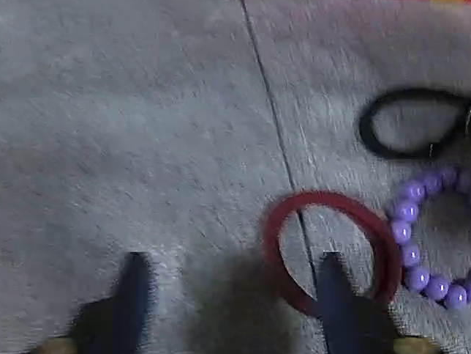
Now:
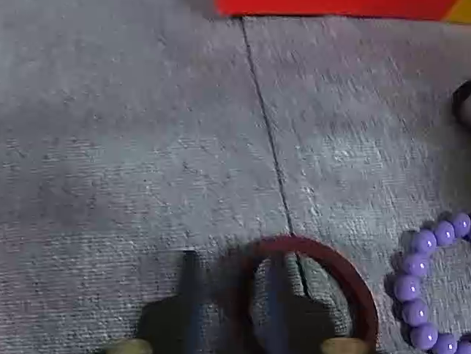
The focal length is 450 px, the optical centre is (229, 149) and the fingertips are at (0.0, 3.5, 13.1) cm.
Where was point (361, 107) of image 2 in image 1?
[353, 72]
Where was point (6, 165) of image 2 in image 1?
[25, 121]
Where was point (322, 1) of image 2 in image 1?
out of view
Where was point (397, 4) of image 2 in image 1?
out of view
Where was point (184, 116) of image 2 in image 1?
[190, 78]
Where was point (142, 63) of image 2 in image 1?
[150, 32]
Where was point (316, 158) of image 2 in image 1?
[313, 115]
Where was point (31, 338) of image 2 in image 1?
[50, 279]
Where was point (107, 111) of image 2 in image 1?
[118, 74]
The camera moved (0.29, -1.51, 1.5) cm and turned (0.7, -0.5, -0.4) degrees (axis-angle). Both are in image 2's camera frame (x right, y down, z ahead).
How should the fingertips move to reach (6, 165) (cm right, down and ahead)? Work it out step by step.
Match in image 1: (25, 121)
Lens distortion: too large to triangulate
Estimated depth ≈ 15.2 cm
Right of the camera ≈ -8.3 cm
Down from the camera ≈ 0.6 cm
From the fingertips = (right, down, depth) - fingertips = (-8.3, 0.6, 15.2) - (0.0, 3.5, 13.1) = (-8.3, -2.9, 2.1) cm
Would the fingertips close on that exact spot? no
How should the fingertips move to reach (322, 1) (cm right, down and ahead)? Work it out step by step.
Match in image 1: out of view, so can't triangulate
Estimated depth ≈ 20.3 cm
Right of the camera ≈ 4.5 cm
Down from the camera ≈ -7.1 cm
From the fingertips = (right, down, depth) - fingertips = (4.5, -7.1, 20.3) - (0.0, 3.5, 13.1) = (4.5, -10.6, 7.2) cm
Would the fingertips close on that exact spot? no
